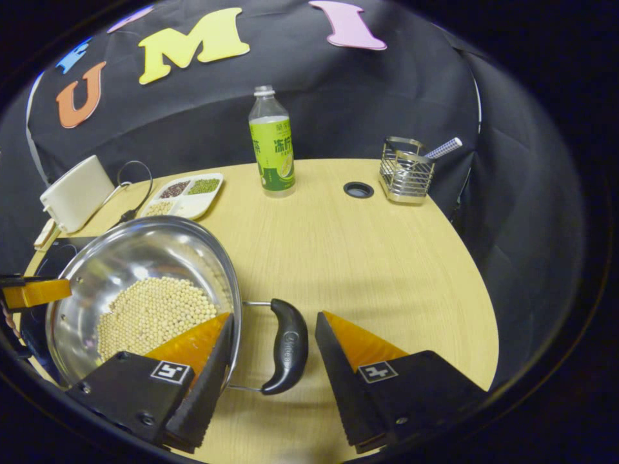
Question: If you stretched a string from the point at (397, 341) straight to the point at (410, 350), how long would it be? A rough figure will do.
Answer: Around 2 cm

Question: Checking: how far is the point at (320, 237) from my camera right now? A rough figure will do.
Answer: Around 28 cm

Question: Could you estimate how far the point at (410, 350) is from the camera? A rough figure will do.
Answer: Around 16 cm

Question: what depth is the point at (396, 244) at
A rough figure will do.
Answer: Around 27 cm

Question: am i right that the point at (404, 274) is further from camera than the point at (397, 341)
Yes or no?
Answer: Yes

Question: Does the point at (411, 356) lie farther from the camera than the point at (160, 365)? Yes or no?
Answer: Yes

